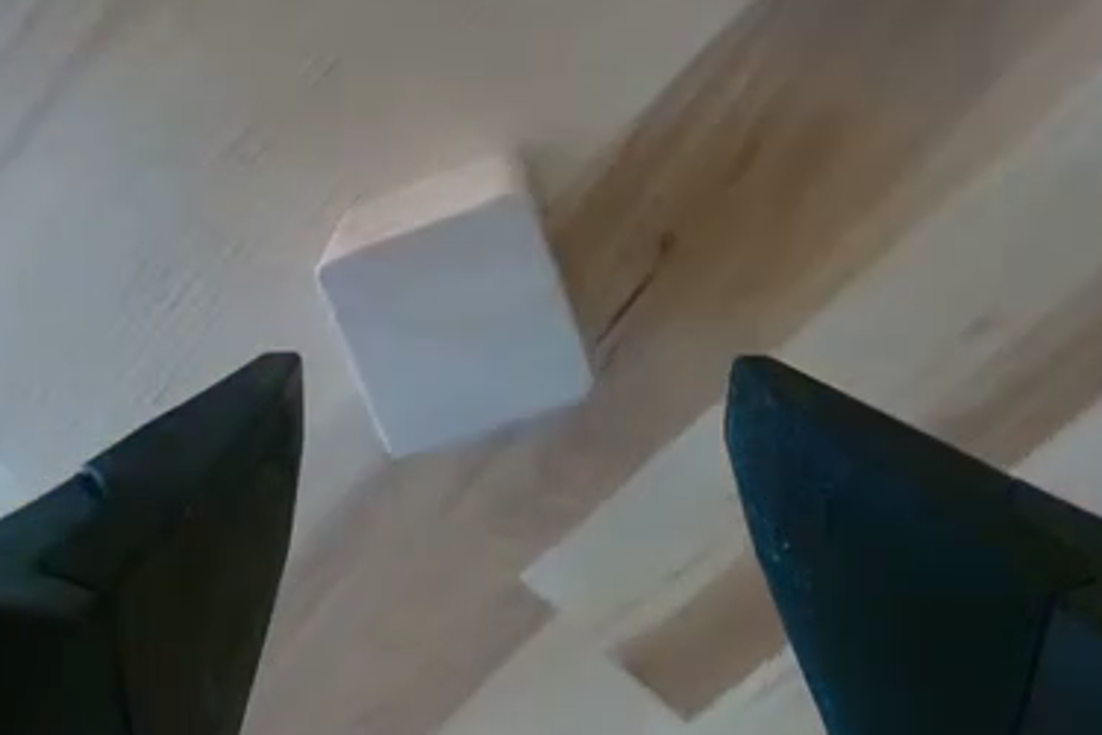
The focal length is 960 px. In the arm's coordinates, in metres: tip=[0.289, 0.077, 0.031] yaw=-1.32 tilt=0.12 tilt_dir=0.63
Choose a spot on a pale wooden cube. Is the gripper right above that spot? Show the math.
Pale wooden cube: at (454, 313)
Going straight down, the gripper lands at: (529, 362)
Offset right in the picture ≈ -0.010 m
Offset up in the picture ≈ 0.007 m
Picture right, in the arm's axes = (cos(yaw), sin(yaw)) = (cos(-1.32), sin(-1.32)) = (0.248, -0.969)
Picture up, in the arm's axes = (-sin(yaw), cos(yaw)) = (0.969, 0.248)
Move = offset right × picture right + offset up × picture up = -0.010 × (0.248, -0.969) + 0.007 × (0.969, 0.248) = (0.004, 0.011) m
New position = tip + move = (0.289, 0.077) + (0.004, 0.011) = (0.293, 0.088) m
Distance to move = √(0.004² + 0.011²) = 0.012 m
Lined up (within 0.02 m)? 0.012 < 0.02, so yes
